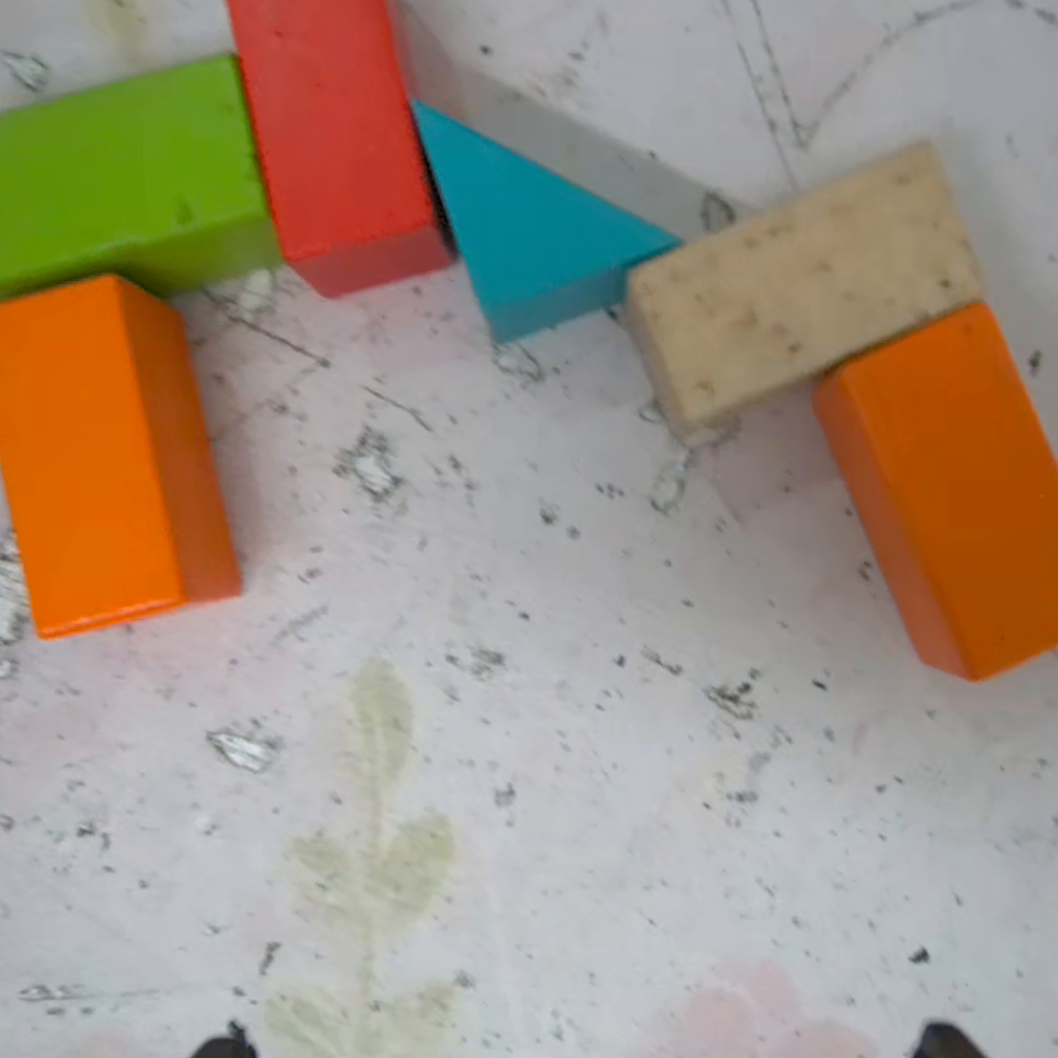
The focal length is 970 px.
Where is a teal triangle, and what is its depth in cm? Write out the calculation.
Position in the image: (548, 243)
Edges: (478, 302), (548, 171)
Span in the image = √((548 − 478)² + (302 − 171)²) = 149 px
Physical span ≈ 2.6 cm
Distance = focal length × physical span / span in the image = 970 × 2.6 / 149 = 16.9 cm
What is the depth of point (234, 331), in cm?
20.9
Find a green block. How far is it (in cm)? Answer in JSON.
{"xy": [92, 183], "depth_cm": 18.0}
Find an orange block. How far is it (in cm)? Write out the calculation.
Position in the image: (968, 510)
Edges: (895, 340), (1029, 657)
Span in the image = √((1029 − 895)² + (657 − 340)²) = 344 px
Physical span ≈ 5.9 cm
Distance = focal length × physical span / span in the image = 970 × 5.9 / 344 = 16.6 cm
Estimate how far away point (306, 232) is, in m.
0.178
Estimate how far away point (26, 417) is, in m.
0.180
